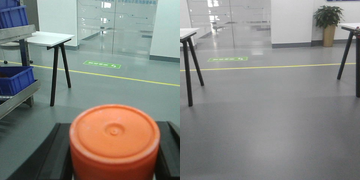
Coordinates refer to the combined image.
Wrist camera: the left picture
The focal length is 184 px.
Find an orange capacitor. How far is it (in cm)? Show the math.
Pixel: (114, 139)
Edges: (69, 142), (160, 142)
Apparent span = 160 - 69 = 91 px
Real span ~ 4.0 cm
Depth = focal length * real span / apparent span = 184 * 4.0 / 91 = 8.1 cm
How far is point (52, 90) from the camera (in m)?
2.154
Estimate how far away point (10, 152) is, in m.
1.478
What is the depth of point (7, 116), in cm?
192.2
